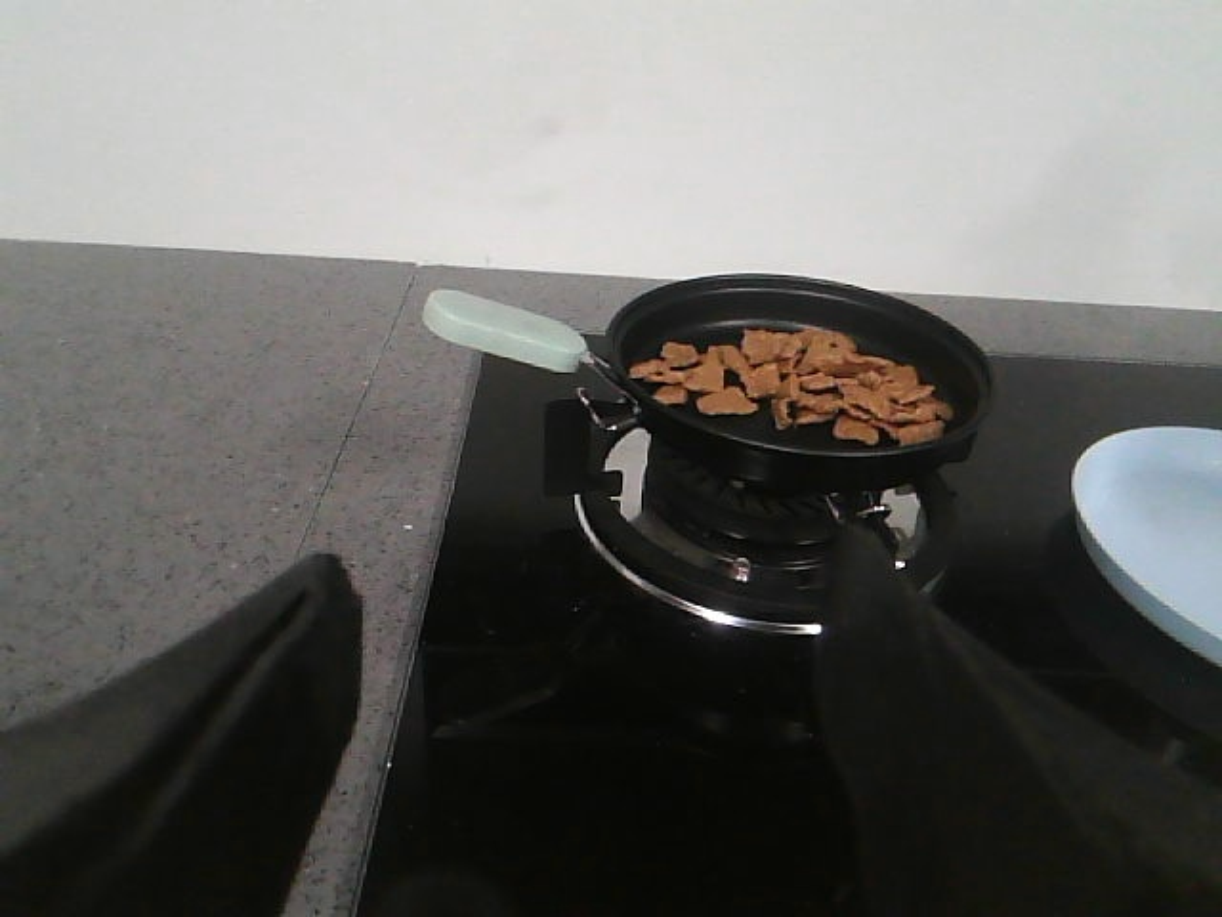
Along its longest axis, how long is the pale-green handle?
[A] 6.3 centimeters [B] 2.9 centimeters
[A] 6.3 centimeters
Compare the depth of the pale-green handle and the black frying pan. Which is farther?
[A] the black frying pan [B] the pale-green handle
[A] the black frying pan
